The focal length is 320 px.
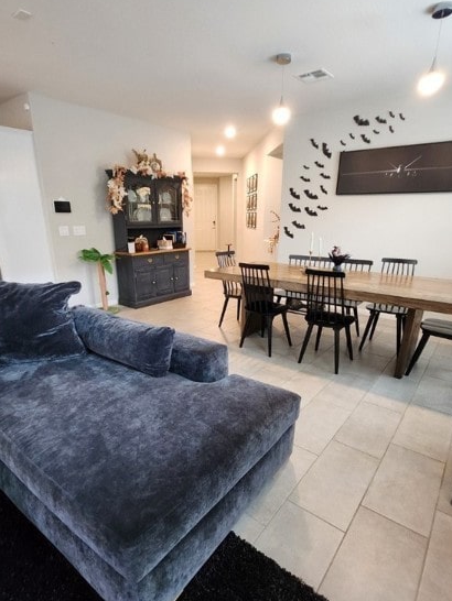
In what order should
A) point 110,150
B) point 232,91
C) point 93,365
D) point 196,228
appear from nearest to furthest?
point 93,365 → point 232,91 → point 110,150 → point 196,228

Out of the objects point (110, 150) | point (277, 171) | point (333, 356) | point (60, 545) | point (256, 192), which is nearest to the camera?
point (60, 545)

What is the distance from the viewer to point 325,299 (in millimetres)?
3070

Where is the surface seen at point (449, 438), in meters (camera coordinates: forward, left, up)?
(1.98, -1.43, -0.90)

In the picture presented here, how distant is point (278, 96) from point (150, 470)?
14.1 feet

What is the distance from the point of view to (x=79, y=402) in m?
1.51

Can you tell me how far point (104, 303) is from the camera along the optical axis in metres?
4.85

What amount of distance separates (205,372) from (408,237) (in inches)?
145

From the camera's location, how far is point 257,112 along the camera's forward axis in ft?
15.3

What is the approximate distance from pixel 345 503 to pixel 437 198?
150 inches

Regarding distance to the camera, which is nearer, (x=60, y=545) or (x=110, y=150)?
(x=60, y=545)

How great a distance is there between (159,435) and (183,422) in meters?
0.12

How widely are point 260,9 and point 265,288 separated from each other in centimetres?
210

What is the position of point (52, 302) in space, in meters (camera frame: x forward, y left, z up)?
(2.06, 1.12, -0.02)

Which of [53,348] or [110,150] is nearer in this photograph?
[53,348]

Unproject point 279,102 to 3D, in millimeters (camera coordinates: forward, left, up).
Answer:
(4229, -682, 2494)

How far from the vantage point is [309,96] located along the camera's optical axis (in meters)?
4.05

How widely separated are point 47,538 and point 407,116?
16.8 ft

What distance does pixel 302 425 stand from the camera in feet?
6.95

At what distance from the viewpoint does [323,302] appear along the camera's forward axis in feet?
9.73

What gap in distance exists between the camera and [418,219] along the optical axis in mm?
4073

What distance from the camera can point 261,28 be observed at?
2578 mm

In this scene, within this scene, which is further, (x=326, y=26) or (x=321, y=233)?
(x=321, y=233)
